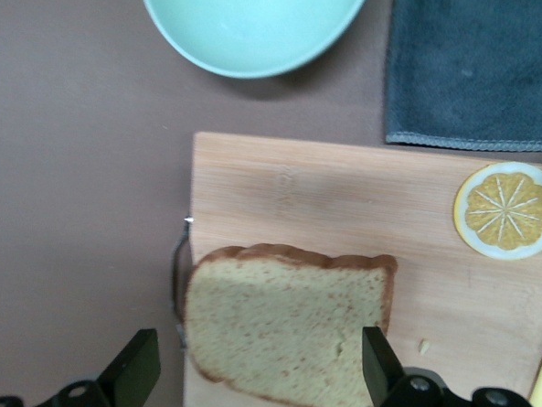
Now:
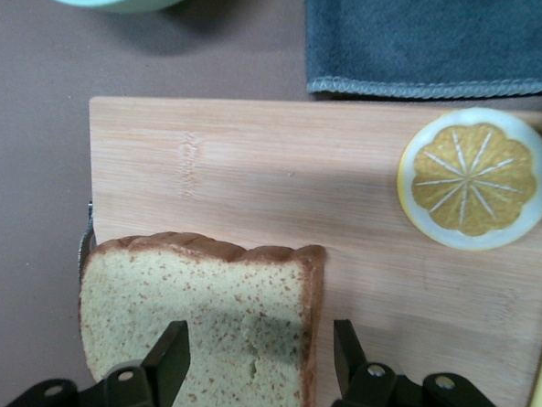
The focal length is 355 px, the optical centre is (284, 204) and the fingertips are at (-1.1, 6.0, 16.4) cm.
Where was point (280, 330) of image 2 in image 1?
[363, 319]
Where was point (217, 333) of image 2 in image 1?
[311, 322]
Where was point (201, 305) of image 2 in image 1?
[299, 302]
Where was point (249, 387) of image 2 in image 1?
[335, 363]
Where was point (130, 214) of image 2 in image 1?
[226, 228]
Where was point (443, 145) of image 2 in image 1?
[489, 186]
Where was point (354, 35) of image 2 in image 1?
[422, 100]
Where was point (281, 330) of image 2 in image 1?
[365, 319]
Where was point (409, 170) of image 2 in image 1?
[464, 203]
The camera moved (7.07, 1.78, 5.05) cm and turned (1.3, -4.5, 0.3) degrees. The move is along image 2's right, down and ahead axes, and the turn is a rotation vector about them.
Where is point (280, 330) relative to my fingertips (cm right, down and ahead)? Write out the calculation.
Same point in image 1: (363, 319)
Lens distortion: small
Without the rotation = (363, 319) rotated by (-1.3, 4.5, -0.3) degrees = (394, 330)
Parallax in x = 394 − 280 = 114 px
Pixels from centre = 394 − 284 = 110 px
Depth = (focal length × move right − pixels from centre × move ahead) / parallax = (355 × 7.07 − 110 × 5.05) / 114 = (2509.85 − 555.5) / 114 = 1954.35 / 114 = 17.1 cm
Right of the camera = (x − centre x) × depth / focal length = (280 − 284) × 17.1 / 355 = -0.2 cm
Down from the camera = (y − centre y) × depth / focal length = (330 − 204) × 17.1 / 355 = 6.1 cm
From the fingertips = (right, down, depth) − fingertips = (-0.2, 6.1, 17.1) − (-1.1, 6.0, 16.4) = (0.9, 0.1, 0.7) cm
Between the fingers? maybe
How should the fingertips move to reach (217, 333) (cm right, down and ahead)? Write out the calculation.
Same point in image 1: (311, 322)
Lens distortion: small
Without the rotation = (311, 322) rotated by (-1.3, 4.5, -0.3) degrees = (340, 332)
Parallax in x = 340 − 217 = 123 px
Pixels from centre = 340 − 284 = 56 px
Depth = (focal length × move right − pixels from centre × move ahead) / parallax = (355 × 7.07 − 56 × 5.05) / 123 = (2509.85 − 282.8) / 123 = 2227.05 / 123 = 18.1 cm
Right of the camera = (x − centre x) × depth / focal length = (217 − 284) × 18.1 / 355 = -3.4 cm
Down from the camera = (y − centre y) × depth / focal length = (333 − 204) × 18.1 / 355 = 6.6 cm
From the fingertips = (right, down, depth) − fingertips = (-3.4, 6.6, 18.1) − (-1.1, 6.0, 16.4) = (-2.3, 0.6, 1.7) cm
Between the fingers? no
